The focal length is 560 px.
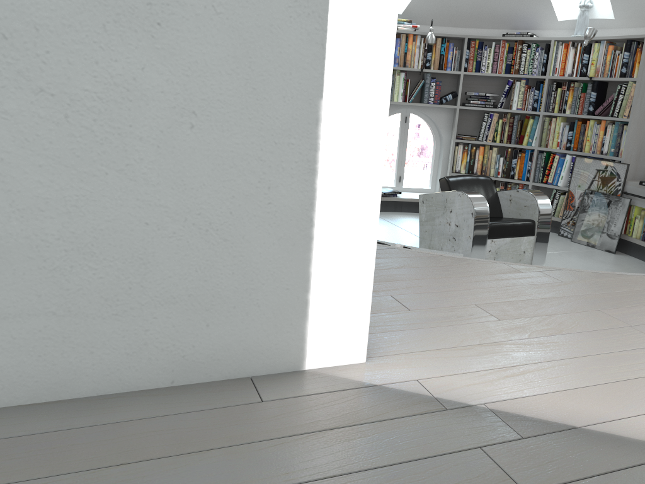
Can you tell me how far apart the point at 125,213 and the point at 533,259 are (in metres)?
4.08

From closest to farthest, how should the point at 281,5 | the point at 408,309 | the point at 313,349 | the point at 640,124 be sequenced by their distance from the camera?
1. the point at 281,5
2. the point at 313,349
3. the point at 408,309
4. the point at 640,124

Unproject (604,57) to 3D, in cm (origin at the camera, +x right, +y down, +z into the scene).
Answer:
(282, -168, 559)

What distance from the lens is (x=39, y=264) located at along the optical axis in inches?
41.9

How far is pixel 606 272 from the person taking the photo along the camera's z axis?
2.30 metres

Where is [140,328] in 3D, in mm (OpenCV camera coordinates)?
(-380, 216, 1165)

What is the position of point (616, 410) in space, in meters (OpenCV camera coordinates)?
(0.66, 0.41, 1.25)

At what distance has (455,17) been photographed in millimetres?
6367

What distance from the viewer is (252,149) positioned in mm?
1158

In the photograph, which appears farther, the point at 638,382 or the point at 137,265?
the point at 638,382

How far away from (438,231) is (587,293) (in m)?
2.58

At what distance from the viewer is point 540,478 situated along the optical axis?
1001 millimetres

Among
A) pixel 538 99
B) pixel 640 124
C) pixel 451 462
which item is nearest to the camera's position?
pixel 451 462

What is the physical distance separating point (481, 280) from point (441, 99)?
15.4 feet

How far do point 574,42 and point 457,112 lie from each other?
1.38m

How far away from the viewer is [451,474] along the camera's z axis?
100 cm

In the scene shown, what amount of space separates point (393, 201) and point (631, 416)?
17.9 ft

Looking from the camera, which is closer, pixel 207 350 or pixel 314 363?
pixel 207 350

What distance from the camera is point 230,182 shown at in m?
1.16

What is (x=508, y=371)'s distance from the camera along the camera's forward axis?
1394mm

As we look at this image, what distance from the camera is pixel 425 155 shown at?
33708 mm

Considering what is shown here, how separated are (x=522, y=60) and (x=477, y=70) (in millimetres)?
478

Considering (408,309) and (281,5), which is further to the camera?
(408,309)
